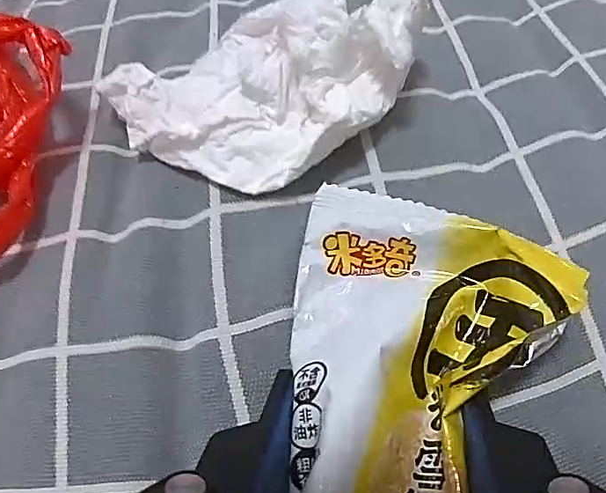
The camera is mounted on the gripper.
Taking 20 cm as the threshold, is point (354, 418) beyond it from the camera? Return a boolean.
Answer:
false
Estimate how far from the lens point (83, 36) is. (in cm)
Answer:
The depth is 21.3 cm.
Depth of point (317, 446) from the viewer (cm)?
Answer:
9.5 cm from the camera.
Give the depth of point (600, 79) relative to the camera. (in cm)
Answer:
Maybe 18.0 cm.
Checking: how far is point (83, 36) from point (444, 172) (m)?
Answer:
~0.166 m
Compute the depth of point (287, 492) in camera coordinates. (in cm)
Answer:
Close to 8.9 cm.
